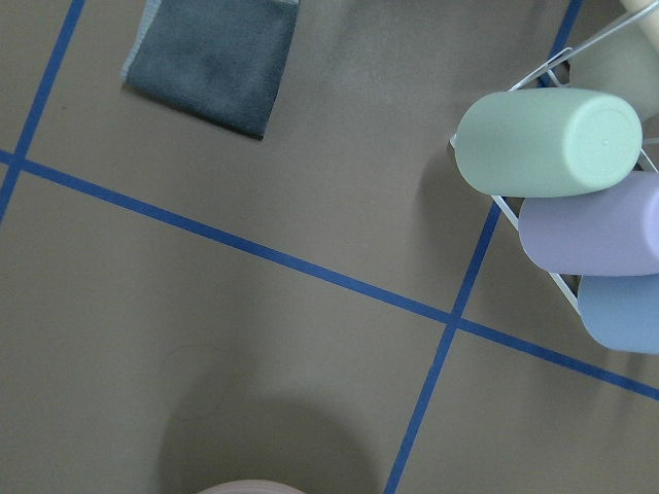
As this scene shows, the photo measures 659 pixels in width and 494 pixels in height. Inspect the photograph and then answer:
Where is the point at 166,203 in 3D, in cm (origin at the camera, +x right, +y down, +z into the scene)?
(-14.0, -3.6, 40.6)

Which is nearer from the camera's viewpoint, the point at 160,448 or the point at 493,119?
the point at 493,119

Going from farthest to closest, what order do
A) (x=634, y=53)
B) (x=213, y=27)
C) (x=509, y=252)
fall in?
(x=509, y=252) > (x=213, y=27) > (x=634, y=53)

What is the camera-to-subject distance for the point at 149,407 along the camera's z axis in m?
0.411

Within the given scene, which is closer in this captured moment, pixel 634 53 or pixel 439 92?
pixel 634 53

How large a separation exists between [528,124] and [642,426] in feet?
1.083

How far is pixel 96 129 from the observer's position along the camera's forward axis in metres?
0.401

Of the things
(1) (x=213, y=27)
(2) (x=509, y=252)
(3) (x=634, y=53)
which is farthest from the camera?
(2) (x=509, y=252)

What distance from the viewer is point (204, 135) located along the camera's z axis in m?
0.406

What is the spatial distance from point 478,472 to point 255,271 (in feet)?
0.887

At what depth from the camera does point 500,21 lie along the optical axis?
0.418 metres

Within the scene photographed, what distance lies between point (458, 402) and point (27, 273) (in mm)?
390

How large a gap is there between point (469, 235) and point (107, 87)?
33.5cm

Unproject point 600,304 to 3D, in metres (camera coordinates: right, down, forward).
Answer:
(0.201, 0.044, 0.355)

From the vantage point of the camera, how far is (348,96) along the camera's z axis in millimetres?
412

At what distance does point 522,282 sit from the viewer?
0.426m

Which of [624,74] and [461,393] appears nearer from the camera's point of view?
[624,74]

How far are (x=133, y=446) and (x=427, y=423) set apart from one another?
258 mm

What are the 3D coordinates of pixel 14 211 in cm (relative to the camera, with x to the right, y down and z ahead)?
(-26.6, -2.9, 39.9)

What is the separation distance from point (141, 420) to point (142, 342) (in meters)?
0.068

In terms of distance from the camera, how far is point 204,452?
41.5 centimetres

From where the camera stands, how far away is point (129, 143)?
40.3 centimetres

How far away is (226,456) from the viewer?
0.416 meters
